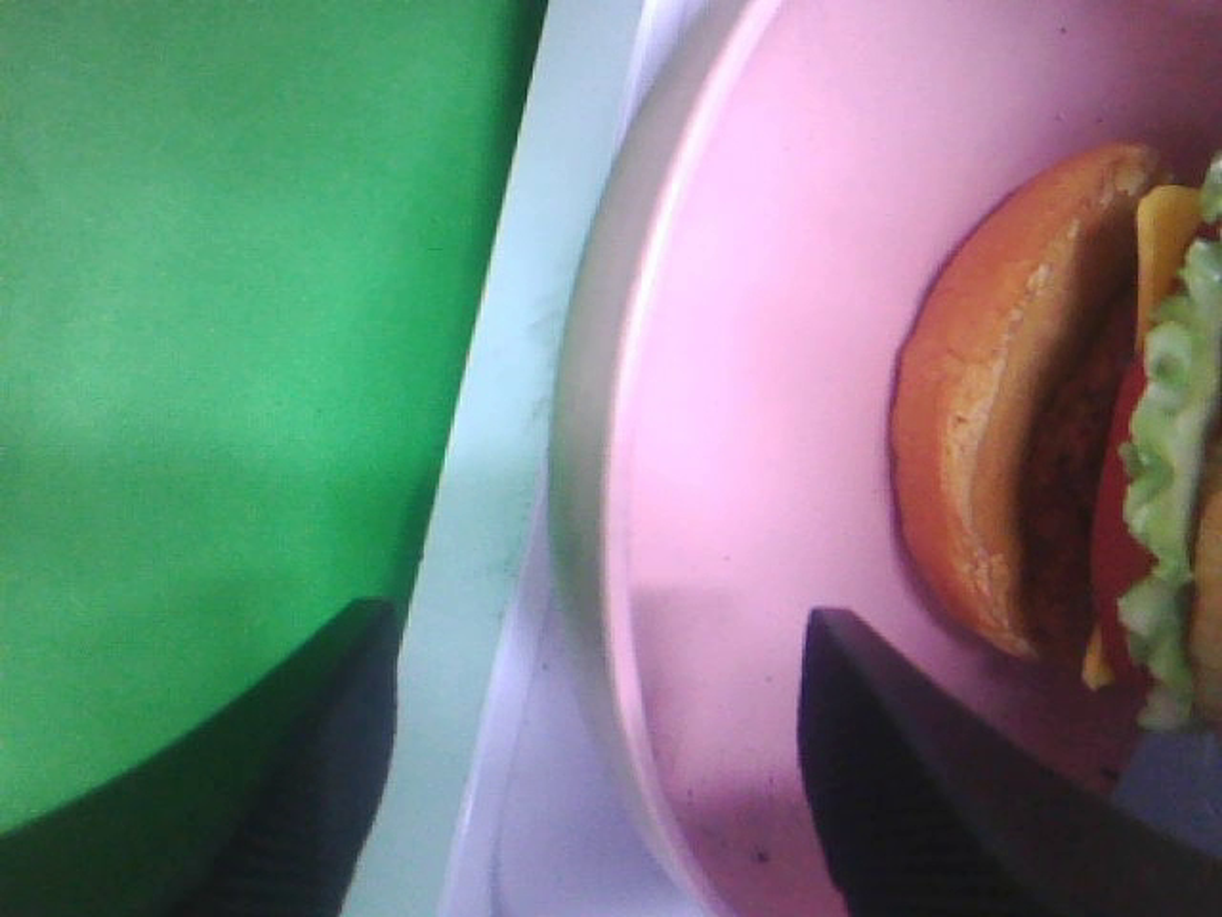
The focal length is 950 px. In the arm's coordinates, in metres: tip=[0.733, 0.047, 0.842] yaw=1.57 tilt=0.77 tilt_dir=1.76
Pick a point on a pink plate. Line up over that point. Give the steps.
Pink plate: pixel (816, 151)
Going straight down, the gripper lands at: (476, 604)
Offset right in the picture ~ 0.061 m
Offset up in the picture ~ 0.066 m
Picture right, in the arm's axes = (cos(yaw), sin(yaw)) = (cos(1.57), sin(1.57)) = (0.001, 1.000)
Picture up, in the arm's axes = (-sin(yaw), cos(yaw)) = (-1.000, 0.001)
Move = offset right * picture right + offset up * picture up = 0.061 * (0.001, 1.000) + 0.066 * (-1.000, 0.001) = (-0.066, 0.061) m
Goal = tip + move = (0.733, 0.047) + (-0.066, 0.061) = (0.667, 0.108) m
Length of the move = sqrt((-0.066)**2 + 0.061**2) = 0.090 m
Already lined up (within 0.02 m)? 0.090 >= 0.02, so no
